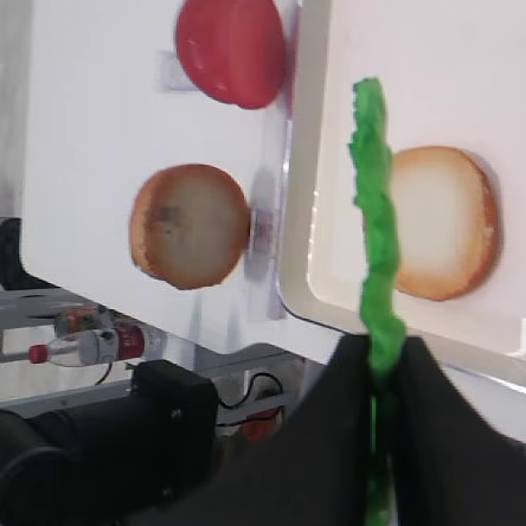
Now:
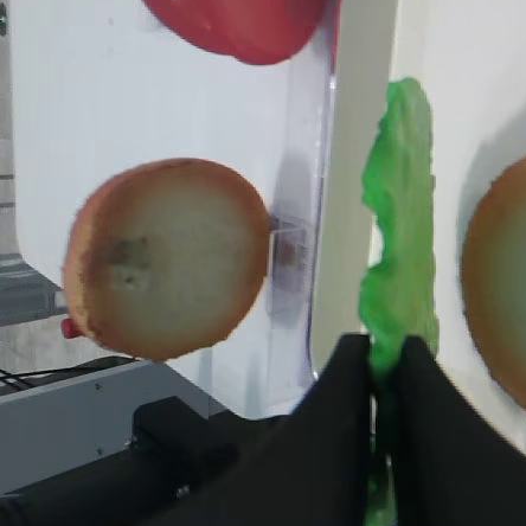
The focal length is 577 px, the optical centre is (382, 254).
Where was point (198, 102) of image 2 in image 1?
[198, 140]
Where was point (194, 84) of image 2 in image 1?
[196, 128]
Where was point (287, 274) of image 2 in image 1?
[259, 242]
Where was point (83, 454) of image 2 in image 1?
hidden
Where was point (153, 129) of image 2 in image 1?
[161, 159]
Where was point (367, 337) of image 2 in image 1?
on the gripper
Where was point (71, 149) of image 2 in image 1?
[87, 178]
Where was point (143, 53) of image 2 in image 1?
[157, 109]
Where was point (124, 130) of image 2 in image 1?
[137, 161]
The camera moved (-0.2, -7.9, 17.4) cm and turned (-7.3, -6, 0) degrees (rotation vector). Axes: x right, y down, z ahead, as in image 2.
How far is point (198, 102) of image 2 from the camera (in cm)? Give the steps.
In image 1: (198, 140)
Lens distortion: small
With the camera's turn undone = (198, 140) rotated by (7.3, 6, 0) degrees = (258, 66)
Disparity in x = 258 - 198 = 60 px
Pixels from centre = 258 - 382 = -124 px
Depth = (focal length * move right - pixels from centre * move ahead) / disparity = (577 * (-0.2) - (-124) * 17.4) / 60 = (-115.4 - (-2157.6)) / 60 = 2042.2 / 60 = 34.0 cm
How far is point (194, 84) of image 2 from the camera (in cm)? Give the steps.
In image 1: (196, 128)
Lens distortion: small
With the camera's turn undone = (196, 128) rotated by (7.3, 6, 0) degrees = (255, 53)
Disparity in x = 255 - 194 = 61 px
Pixels from centre = 255 - 382 = -127 px
Depth = (focal length * move right - pixels from centre * move ahead) / disparity = (577 * (-0.2) - (-127) * 17.4) / 61 = (-115.4 - (-2209.8)) / 61 = 2094.4 / 61 = 34.3 cm
